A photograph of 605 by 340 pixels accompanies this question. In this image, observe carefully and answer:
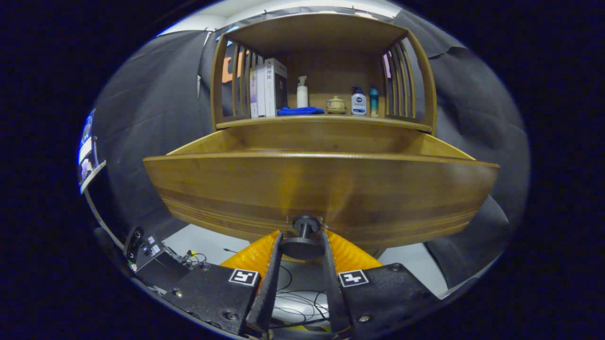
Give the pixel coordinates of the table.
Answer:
(326, 122)

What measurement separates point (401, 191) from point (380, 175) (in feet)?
0.106

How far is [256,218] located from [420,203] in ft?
0.575

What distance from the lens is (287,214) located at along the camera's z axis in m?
0.142

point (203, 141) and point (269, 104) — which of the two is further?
point (269, 104)

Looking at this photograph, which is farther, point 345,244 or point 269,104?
point 269,104

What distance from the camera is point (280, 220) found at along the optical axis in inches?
5.79

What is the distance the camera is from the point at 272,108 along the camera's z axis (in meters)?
0.477

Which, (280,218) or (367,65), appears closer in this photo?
(280,218)

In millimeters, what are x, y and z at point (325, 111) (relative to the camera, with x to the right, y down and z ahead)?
(78, -292, 589)

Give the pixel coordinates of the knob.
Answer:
(302, 235)

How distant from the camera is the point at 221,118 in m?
0.352

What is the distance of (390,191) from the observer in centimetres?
11.7

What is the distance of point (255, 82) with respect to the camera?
434 mm

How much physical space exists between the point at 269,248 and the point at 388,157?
0.407 feet

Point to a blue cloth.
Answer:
(300, 111)

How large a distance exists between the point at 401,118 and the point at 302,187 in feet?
1.542

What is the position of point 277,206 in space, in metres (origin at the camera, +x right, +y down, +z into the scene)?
(-0.027, 0.037, 0.138)

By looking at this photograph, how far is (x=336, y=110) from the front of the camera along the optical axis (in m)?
0.522

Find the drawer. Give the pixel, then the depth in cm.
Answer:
(321, 188), 12.3 cm

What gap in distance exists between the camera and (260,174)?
122 mm
